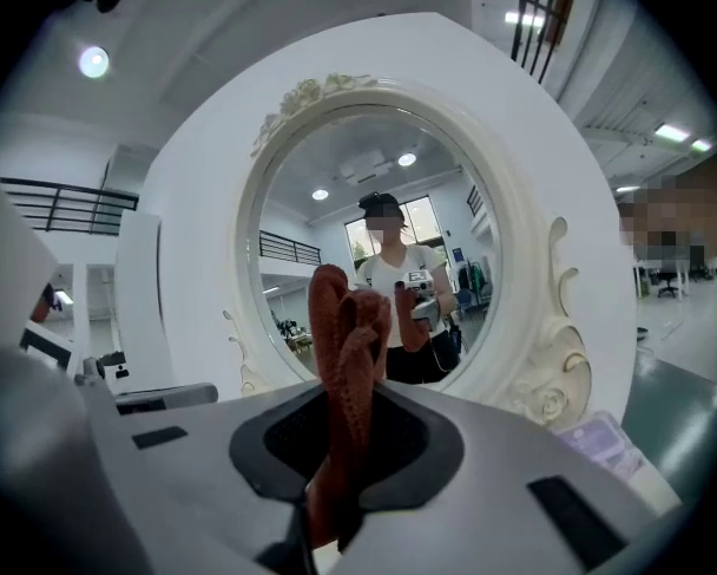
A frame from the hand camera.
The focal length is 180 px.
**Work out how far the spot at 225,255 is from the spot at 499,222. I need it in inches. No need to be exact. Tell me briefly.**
About 19 in, straight-line.

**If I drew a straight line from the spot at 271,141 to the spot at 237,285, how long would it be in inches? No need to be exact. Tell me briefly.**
Close to 12 in.

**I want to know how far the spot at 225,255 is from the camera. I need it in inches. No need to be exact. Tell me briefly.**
Maybe 13 in.

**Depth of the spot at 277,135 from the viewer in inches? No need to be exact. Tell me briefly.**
Roughly 11 in.

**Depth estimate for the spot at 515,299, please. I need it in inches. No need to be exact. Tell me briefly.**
It's about 7 in away.

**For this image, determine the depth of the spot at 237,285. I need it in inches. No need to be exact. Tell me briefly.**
It's roughly 13 in from the lens.

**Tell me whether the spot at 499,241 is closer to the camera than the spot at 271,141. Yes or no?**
yes

